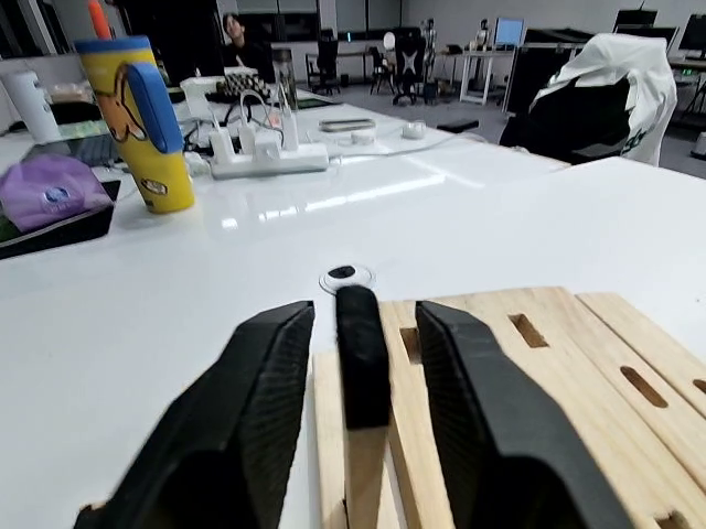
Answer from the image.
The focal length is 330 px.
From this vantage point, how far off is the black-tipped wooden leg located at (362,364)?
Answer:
Depth: 7.7 centimeters.
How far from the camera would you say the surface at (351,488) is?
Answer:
9.8 centimeters.
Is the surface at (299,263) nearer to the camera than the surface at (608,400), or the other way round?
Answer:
I'd say the surface at (608,400).
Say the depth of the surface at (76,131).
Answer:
About 100.3 centimeters from the camera.
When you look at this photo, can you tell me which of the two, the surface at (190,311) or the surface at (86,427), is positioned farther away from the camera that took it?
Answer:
The surface at (190,311), it's more distant.
